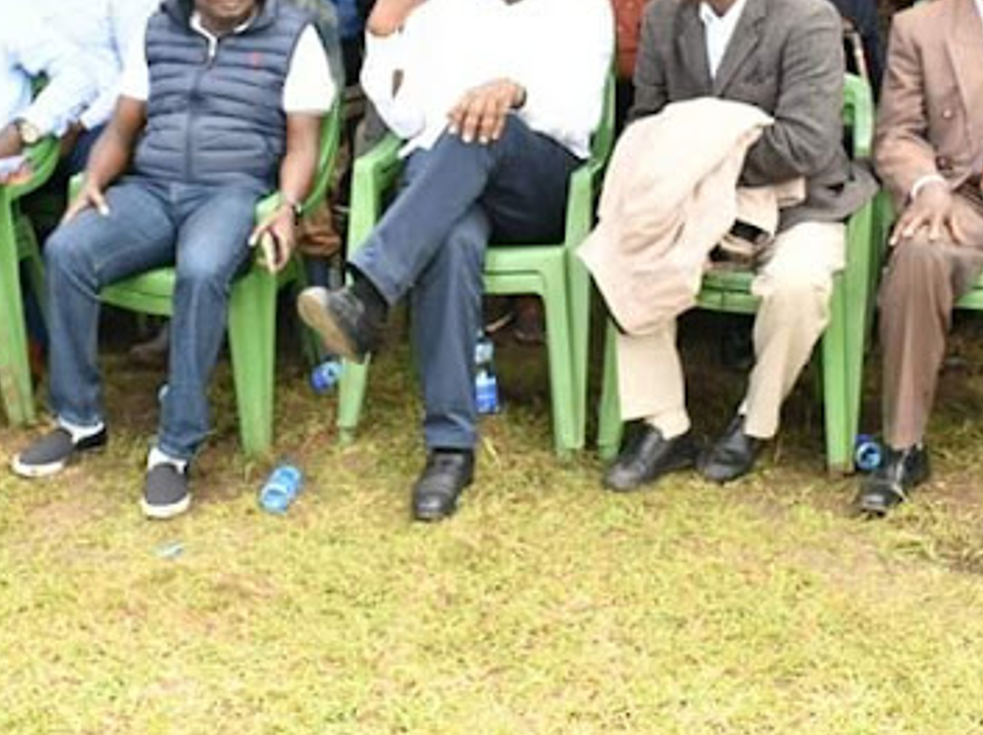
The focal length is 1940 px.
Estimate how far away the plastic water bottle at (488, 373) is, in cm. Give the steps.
Endpoints: (481, 332), (490, 415)
Physical size ~ 21.5 cm
Size in pixels = sqrt((490 - 481)**2 + (415 - 332)**2) = 83 px
Depth = focal length * physical size / size in pixels = 1940 * 21.5 / 83 = 502.5 cm
